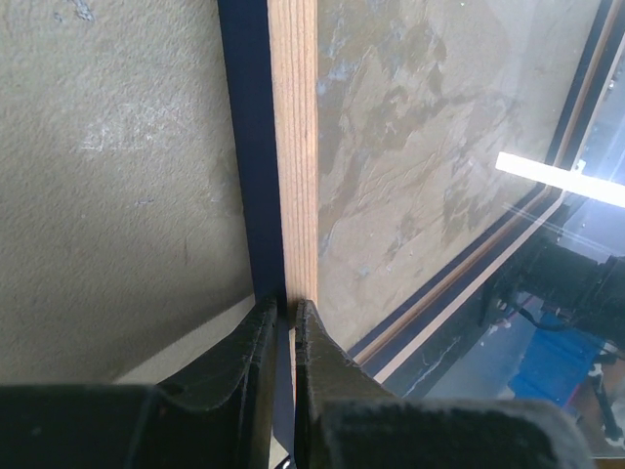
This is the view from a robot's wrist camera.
Going by depth from the camera, is the spot at pixel (407, 339) the nearer one relative to the spot at pixel (574, 293)?

Yes

Is it the case that the spot at pixel (29, 53) is closer to the camera than the spot at pixel (535, 22)?

Yes

What's the camera's distance to the spot at pixel (91, 425)?

3.1cm

Depth to the spot at pixel (179, 32), please.

9.7cm

Tell me the distance between the camera and the spot at pixel (322, 232).

17.1cm

If you stretched a string from the spot at pixel (322, 232) straight to the spot at pixel (179, 32), how long would it be?

9.4cm

